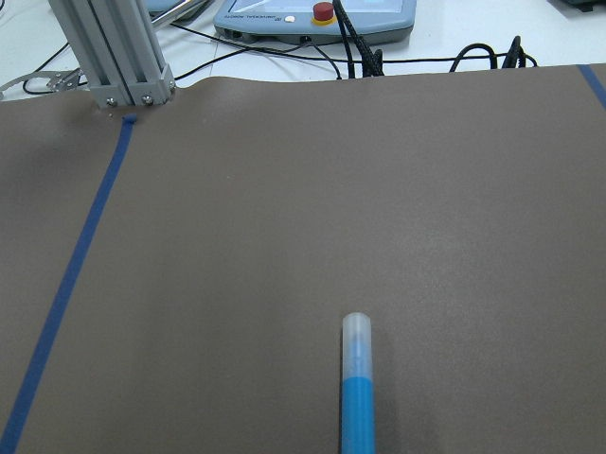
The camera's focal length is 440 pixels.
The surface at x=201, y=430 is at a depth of 22cm.
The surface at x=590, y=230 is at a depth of 28cm.
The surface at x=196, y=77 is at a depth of 63cm.
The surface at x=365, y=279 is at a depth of 27cm.
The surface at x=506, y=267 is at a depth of 27cm.
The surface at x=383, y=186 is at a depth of 32cm.
